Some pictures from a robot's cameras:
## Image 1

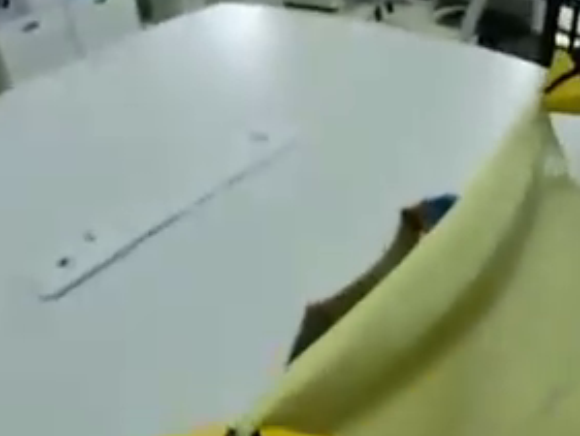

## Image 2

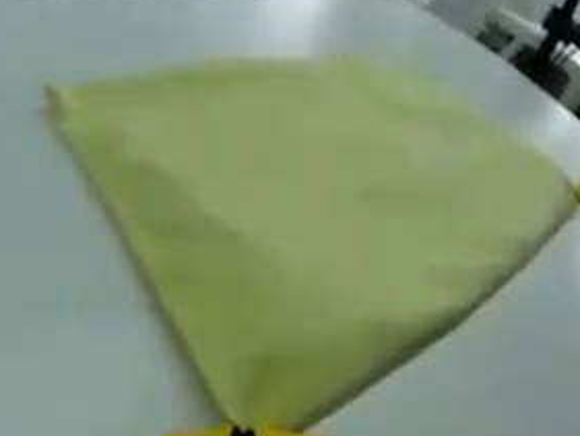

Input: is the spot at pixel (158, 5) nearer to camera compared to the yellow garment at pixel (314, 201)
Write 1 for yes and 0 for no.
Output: 0
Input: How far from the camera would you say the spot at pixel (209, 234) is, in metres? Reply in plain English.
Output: The spot at pixel (209, 234) appears at a camera distance of 0.178 meters.
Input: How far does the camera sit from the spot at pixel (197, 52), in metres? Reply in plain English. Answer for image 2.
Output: The distance between the lens and the spot at pixel (197, 52) is 0.308 meters.
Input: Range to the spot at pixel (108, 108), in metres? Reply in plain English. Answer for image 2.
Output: The spot at pixel (108, 108) has a depth from the camera of 0.223 meters.
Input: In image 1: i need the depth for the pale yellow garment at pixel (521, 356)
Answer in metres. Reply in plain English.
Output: Along the camera's viewing axis, the pale yellow garment at pixel (521, 356) is 0.213 meters out.
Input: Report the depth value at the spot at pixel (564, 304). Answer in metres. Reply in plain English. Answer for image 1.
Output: The camera depth at the spot at pixel (564, 304) is 0.237 meters.
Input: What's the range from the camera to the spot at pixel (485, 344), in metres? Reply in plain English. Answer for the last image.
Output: Along the camera's viewing axis, the spot at pixel (485, 344) is 0.191 meters out.
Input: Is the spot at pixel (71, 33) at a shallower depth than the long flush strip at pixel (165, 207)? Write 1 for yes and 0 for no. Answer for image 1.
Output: 0
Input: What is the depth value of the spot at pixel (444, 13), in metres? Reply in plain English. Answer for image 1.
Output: The range from the camera to the spot at pixel (444, 13) is 2.206 meters.
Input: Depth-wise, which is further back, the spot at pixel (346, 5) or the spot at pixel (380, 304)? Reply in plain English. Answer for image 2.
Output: Of the spot at pixel (346, 5) and the spot at pixel (380, 304), the one farther from the camera is the spot at pixel (346, 5).
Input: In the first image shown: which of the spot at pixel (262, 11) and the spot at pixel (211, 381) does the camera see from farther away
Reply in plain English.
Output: When the spot at pixel (262, 11) and the spot at pixel (211, 381) are compared by camera distance, the farther is the spot at pixel (262, 11).
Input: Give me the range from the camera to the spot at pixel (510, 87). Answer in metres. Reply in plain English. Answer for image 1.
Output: The camera sees the spot at pixel (510, 87) at a depth of 0.535 meters.
